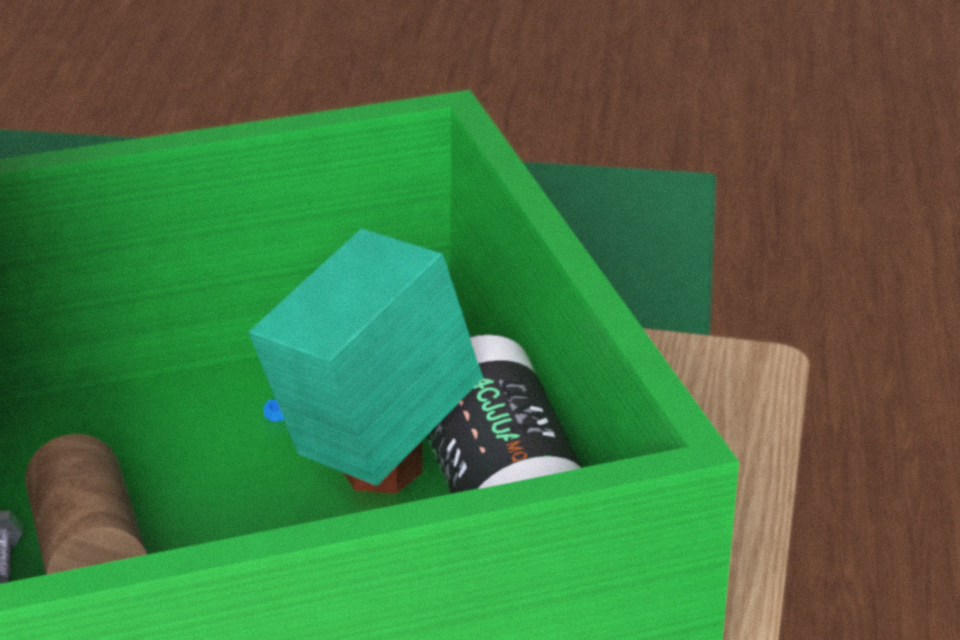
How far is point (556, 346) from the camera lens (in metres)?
0.90

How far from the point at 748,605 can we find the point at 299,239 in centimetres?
27.2

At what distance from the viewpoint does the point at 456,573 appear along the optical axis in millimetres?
753

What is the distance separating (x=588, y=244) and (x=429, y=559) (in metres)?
0.41

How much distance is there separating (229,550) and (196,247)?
0.29m

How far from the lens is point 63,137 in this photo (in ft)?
4.00

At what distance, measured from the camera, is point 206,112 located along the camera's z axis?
9.824ft

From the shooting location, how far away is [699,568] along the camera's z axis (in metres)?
0.79

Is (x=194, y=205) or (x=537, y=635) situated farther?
(x=194, y=205)

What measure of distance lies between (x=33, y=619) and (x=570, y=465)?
22.9 centimetres

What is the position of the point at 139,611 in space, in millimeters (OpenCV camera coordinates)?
(-112, 96, 717)

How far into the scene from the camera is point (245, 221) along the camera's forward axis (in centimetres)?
98.8

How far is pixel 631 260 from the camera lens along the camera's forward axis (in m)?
1.11

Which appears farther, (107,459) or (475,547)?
(107,459)

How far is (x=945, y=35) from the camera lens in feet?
10.57

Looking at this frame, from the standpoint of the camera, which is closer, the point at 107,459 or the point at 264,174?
the point at 107,459

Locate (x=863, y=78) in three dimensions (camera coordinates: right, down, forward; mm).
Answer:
(547, -344, 3101)
